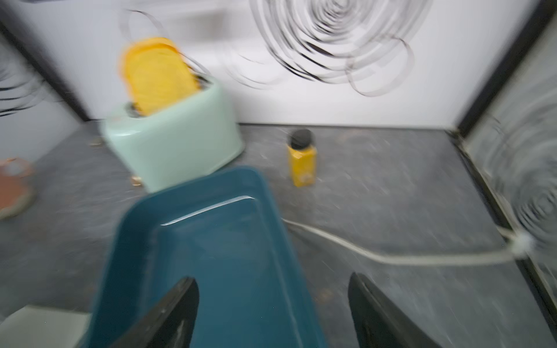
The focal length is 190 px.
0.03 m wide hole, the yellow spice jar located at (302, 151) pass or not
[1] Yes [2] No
2
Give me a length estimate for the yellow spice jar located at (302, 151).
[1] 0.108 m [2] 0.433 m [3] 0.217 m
1
